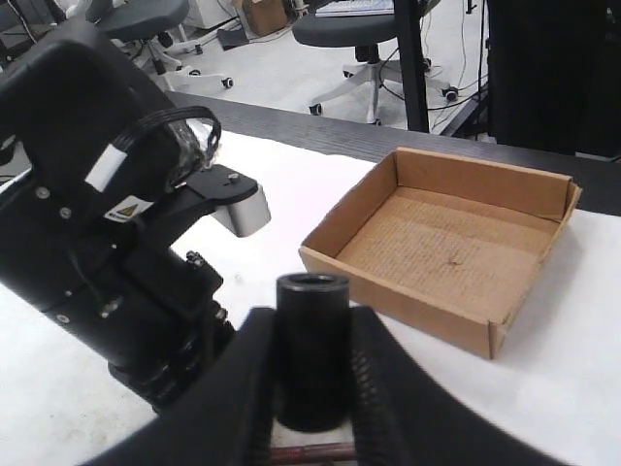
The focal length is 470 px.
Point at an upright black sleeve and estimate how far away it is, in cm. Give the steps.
Pixel: (312, 360)
Endpoints: (309, 272), (315, 432)
Span in pixels = √((315 - 309)² + (432 - 272)²) = 160 px
True span ≈ 3.5 cm
Distance = focal length × true span / span in pixels = 470 × 3.5 / 160 = 10.3 cm
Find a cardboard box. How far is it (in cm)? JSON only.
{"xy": [388, 292], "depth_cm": 32.4}
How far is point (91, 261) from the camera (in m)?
0.219
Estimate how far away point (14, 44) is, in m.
1.765
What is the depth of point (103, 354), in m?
0.242
